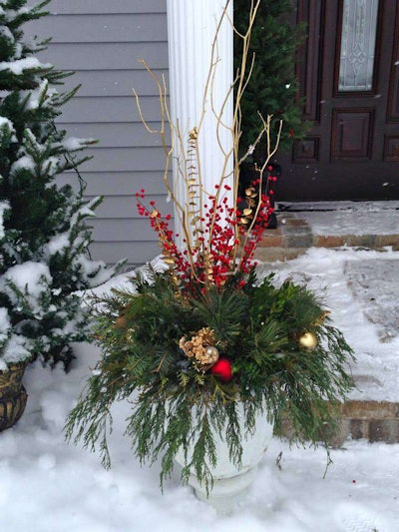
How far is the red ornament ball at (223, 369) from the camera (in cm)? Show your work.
Edge pixels: (215, 363), (232, 377)
Real size ~ 6.6 cm
Size in the image = sqrt((232 - 215)**2 + (377 - 363)**2) = 22 px
Focal length ~ 560 px
Depth = focal length * real size / size in the image = 560 * 6.6 / 22 = 168.0 cm
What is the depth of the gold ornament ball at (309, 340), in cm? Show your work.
Edge pixels: (299, 341), (317, 341)
Real size ~ 5.7 cm
Size in the image = 317 - 299 = 18 px
Depth = focal length * real size / size in the image = 560 * 5.7 / 18 = 177.3 cm
